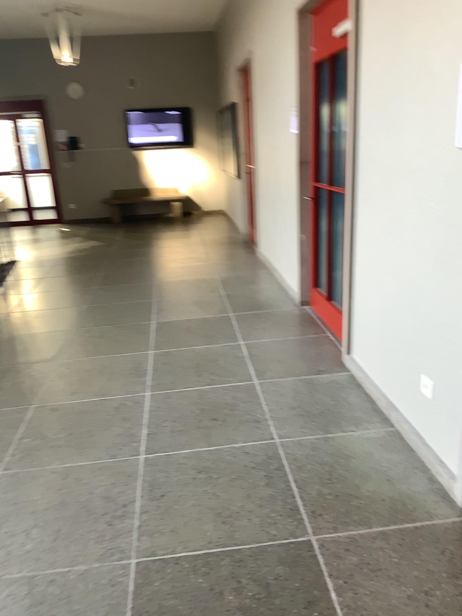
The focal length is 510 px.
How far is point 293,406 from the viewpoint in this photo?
294 cm

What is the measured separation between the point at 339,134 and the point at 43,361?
8.66ft

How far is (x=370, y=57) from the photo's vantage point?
265 centimetres

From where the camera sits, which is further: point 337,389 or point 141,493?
point 337,389

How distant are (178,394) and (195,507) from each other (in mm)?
1036

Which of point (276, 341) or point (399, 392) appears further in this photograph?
point (276, 341)

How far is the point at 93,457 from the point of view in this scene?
257 cm

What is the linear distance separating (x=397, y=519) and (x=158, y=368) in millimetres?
1933

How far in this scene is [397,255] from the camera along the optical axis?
2537mm

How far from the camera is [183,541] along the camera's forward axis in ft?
6.57

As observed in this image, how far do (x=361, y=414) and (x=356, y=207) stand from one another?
3.92 feet

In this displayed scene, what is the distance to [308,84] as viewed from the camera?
13.3 ft

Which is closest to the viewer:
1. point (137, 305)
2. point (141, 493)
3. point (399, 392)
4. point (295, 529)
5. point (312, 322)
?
point (295, 529)

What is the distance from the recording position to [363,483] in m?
2.28

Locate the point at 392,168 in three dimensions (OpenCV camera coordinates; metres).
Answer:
(0.78, -0.67, 2.50)

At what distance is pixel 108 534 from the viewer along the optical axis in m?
2.06

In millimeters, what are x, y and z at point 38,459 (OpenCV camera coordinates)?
(-972, 771, 2572)

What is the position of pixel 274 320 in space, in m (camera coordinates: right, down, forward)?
(0.36, 0.12, 4.32)

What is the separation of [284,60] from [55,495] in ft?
12.9

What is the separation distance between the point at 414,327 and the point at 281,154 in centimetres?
293

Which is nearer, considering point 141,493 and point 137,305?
point 141,493

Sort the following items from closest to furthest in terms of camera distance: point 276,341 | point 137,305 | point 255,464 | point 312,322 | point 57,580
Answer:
point 57,580
point 255,464
point 276,341
point 312,322
point 137,305

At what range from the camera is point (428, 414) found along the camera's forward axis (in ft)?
7.65
